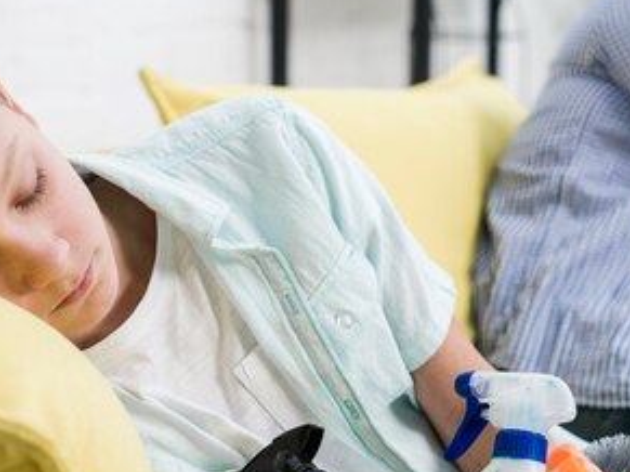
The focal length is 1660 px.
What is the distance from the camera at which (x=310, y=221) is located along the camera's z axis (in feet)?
4.28

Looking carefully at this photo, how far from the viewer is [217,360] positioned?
4.22ft

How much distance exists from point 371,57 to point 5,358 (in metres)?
2.76

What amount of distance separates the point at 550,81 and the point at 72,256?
104 centimetres

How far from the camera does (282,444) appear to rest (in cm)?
117

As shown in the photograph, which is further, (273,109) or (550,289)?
(550,289)

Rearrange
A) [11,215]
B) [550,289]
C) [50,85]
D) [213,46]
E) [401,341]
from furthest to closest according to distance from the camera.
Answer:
1. [213,46]
2. [50,85]
3. [550,289]
4. [401,341]
5. [11,215]

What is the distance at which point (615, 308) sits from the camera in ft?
5.81

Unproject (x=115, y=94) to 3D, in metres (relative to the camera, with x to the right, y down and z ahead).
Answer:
(-0.32, -0.23, 2.74)

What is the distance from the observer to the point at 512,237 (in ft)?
6.18

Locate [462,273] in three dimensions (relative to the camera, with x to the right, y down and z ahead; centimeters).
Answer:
(17, 4, 188)

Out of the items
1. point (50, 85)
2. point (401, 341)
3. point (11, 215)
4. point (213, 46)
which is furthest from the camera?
point (213, 46)

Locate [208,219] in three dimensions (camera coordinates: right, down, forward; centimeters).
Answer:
(-8, -1, 128)

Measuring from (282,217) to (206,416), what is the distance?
0.18 metres

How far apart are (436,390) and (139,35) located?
159cm

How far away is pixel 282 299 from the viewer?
50.6 inches

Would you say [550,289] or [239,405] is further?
[550,289]

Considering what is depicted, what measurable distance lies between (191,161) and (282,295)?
15 centimetres

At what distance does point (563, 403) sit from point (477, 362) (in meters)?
0.32

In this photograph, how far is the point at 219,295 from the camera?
1.30 meters

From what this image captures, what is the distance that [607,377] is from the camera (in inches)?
66.8

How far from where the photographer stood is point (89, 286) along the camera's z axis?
1.19m

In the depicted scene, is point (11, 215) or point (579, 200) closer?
point (11, 215)
